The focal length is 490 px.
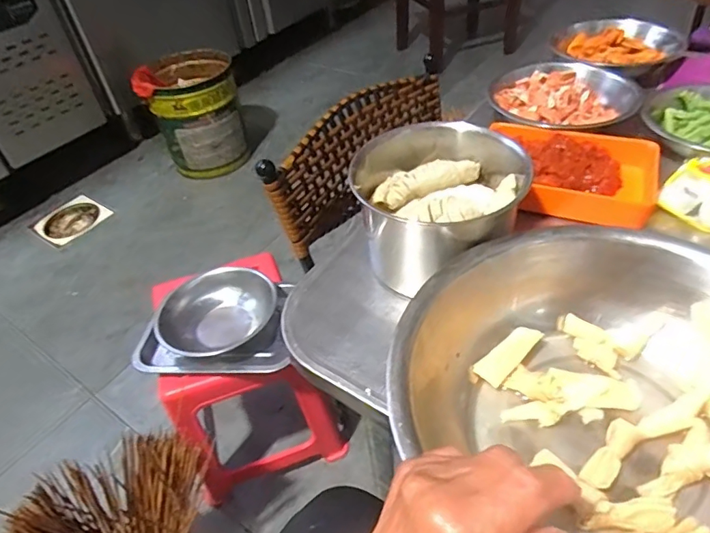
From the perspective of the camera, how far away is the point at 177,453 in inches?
26.11

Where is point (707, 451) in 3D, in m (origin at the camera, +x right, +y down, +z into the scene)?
(0.231, 0.121, 0.323)

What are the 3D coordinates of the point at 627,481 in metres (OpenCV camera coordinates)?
(0.185, 0.146, 0.336)

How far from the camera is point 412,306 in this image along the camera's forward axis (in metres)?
0.368

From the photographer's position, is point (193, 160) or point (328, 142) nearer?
point (328, 142)

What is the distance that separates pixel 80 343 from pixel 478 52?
1800mm

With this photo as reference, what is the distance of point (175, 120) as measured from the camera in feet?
4.861

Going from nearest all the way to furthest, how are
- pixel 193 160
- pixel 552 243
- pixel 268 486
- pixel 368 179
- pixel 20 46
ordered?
pixel 552 243 → pixel 368 179 → pixel 268 486 → pixel 20 46 → pixel 193 160

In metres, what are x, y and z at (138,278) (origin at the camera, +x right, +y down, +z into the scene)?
(-0.583, 0.032, 1.333)

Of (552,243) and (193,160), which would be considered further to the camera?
(193,160)

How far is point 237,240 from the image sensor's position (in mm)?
1400

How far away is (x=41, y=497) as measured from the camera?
0.620m

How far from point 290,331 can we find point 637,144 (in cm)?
43.6

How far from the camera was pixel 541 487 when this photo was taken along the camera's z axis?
0.717ft

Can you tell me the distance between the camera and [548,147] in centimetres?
57.1

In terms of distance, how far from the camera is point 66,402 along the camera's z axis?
106.1cm

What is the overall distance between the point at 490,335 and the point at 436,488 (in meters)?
0.211

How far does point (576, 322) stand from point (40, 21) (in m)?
1.601

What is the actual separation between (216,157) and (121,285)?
20.68 inches

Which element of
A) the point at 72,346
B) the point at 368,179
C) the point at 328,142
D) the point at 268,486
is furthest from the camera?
the point at 72,346

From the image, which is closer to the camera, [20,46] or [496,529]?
[496,529]

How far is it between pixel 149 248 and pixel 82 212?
0.329 metres

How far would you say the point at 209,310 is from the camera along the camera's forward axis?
0.809 meters
